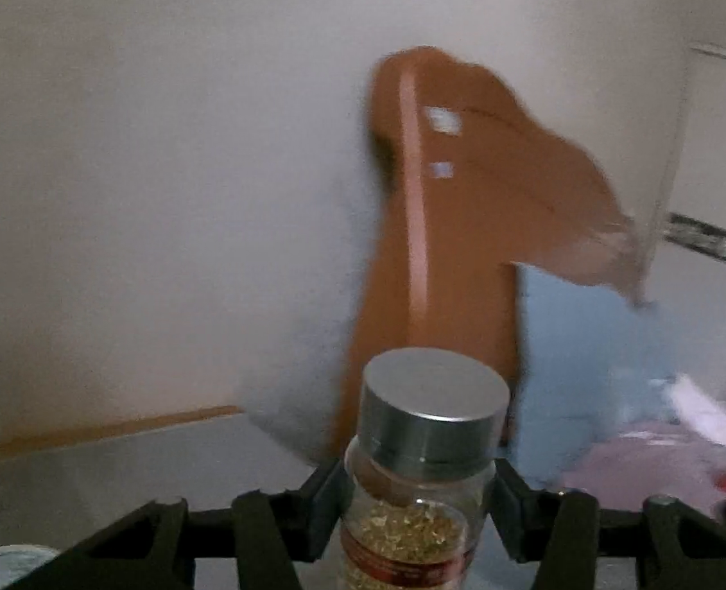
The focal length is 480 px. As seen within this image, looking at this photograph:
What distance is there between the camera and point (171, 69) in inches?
16.06

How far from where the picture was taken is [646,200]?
2.113 m

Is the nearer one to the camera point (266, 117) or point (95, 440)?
point (95, 440)

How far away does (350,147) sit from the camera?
62.0 centimetres

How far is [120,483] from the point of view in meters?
0.381

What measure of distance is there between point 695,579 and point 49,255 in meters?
0.475

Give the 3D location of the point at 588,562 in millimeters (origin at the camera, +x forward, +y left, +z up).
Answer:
(63, -37, -43)

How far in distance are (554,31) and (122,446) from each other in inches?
44.76

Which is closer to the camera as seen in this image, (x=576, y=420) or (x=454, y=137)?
(x=454, y=137)

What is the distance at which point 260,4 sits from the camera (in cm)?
45.0

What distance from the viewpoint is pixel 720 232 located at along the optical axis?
2188 millimetres

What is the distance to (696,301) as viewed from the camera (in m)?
2.279

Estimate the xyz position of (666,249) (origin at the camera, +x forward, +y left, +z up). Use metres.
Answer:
(2.413, -1.772, 0.321)

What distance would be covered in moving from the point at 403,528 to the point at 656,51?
2.289m

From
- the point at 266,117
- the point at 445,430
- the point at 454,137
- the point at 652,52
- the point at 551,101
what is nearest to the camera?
the point at 445,430

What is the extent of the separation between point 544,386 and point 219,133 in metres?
0.601

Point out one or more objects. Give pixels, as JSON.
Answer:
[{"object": "clear jar", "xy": [406, 539]}]

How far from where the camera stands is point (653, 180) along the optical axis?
2.119m
